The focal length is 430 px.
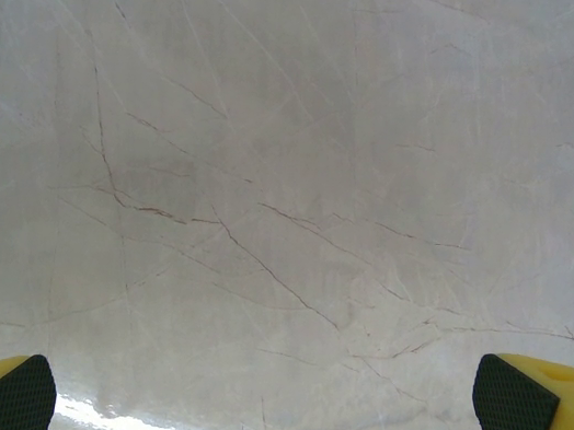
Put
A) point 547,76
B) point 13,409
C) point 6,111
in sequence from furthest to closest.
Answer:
point 547,76, point 6,111, point 13,409

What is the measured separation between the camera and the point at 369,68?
0.531ft

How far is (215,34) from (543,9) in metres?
0.139

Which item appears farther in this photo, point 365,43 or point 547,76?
point 547,76

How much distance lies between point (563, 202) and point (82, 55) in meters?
0.200

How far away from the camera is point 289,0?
15.1 cm

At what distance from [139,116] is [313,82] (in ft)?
0.204

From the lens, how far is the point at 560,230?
0.634 feet

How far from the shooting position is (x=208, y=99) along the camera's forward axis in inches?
5.68

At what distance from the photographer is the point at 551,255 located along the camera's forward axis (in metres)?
0.192

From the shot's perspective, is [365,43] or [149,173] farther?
[365,43]

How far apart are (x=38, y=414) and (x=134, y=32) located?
113 millimetres

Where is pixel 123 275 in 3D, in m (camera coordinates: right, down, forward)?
(-0.054, 0.020, 0.139)

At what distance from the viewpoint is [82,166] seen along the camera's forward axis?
13.3 cm

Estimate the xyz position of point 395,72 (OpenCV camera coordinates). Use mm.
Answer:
(41, -54, 165)

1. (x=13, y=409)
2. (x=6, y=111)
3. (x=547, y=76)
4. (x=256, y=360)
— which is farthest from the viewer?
(x=547, y=76)

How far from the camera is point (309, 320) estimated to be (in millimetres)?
160

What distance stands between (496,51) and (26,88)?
0.574 ft

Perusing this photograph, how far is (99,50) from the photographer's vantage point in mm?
133

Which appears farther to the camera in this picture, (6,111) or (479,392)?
(6,111)

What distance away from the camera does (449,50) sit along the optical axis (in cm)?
17.2

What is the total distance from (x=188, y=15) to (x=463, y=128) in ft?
0.372

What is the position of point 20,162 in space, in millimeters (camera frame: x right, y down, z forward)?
(-83, -16, 128)
